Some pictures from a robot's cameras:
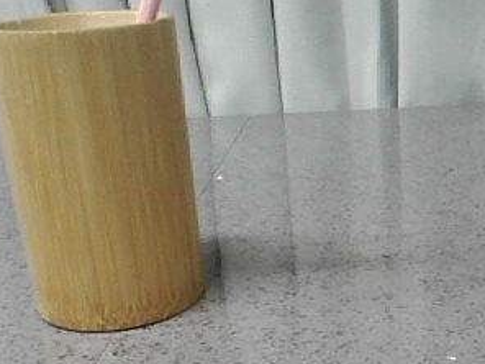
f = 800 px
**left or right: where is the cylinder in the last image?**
left

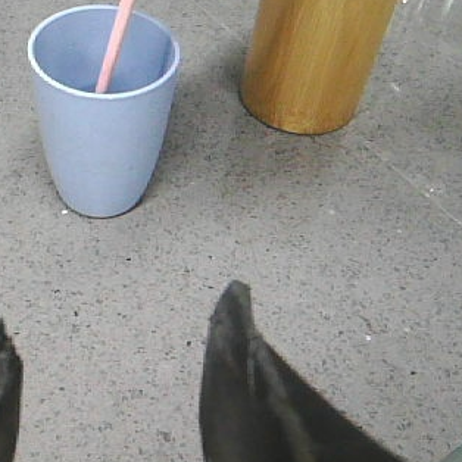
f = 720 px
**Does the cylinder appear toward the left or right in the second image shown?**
right

